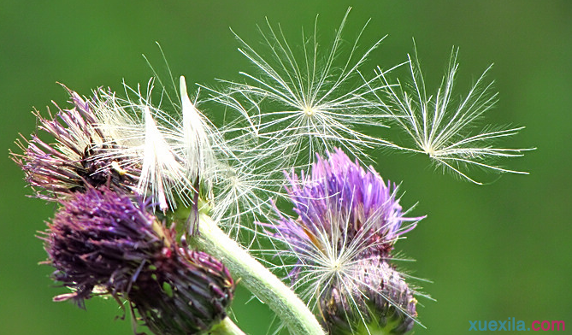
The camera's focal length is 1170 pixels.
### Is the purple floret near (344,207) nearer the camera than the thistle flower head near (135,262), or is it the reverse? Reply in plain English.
Between the purple floret near (344,207) and the thistle flower head near (135,262), the one that comes first in depth is the thistle flower head.

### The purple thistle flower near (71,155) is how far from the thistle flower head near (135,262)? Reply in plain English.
Measured in 3D, the distance from the thistle flower head near (135,262) to the purple thistle flower near (71,155) is 2.0 centimeters.

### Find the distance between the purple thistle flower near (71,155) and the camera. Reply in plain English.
The camera sees the purple thistle flower near (71,155) at a depth of 15.7 centimeters.

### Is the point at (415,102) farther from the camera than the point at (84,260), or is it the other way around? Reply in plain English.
Of the point at (415,102) and the point at (84,260), the one sitting further away is the point at (415,102).

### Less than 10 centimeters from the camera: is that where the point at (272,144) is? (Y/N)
N

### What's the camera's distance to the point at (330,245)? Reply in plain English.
In this image, the depth of the point at (330,245) is roughly 16.7 centimeters.

